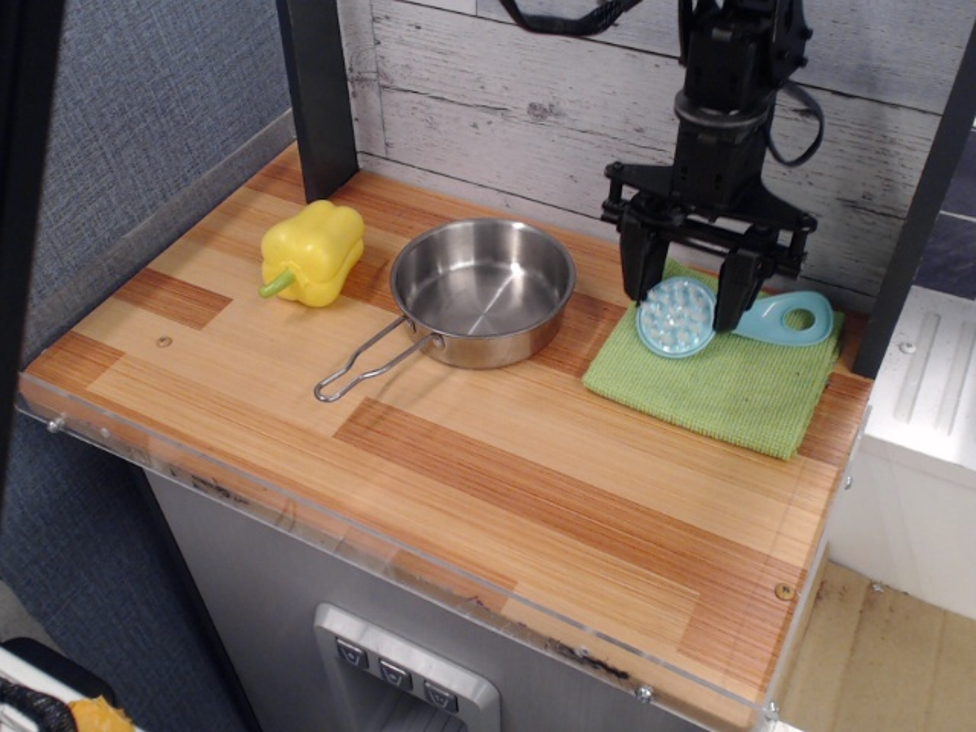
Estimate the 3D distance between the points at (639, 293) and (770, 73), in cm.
13.0
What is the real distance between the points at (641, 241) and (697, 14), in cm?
10.7
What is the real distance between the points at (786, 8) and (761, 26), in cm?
2.1
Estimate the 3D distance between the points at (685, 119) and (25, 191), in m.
0.306
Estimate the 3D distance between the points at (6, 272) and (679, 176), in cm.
32.6
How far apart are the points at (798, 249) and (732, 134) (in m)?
0.063
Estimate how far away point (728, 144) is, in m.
0.401
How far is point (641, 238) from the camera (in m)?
0.451
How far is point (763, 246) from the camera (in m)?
0.425
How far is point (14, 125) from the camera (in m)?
0.142
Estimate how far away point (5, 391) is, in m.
0.161
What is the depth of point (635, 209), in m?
0.450
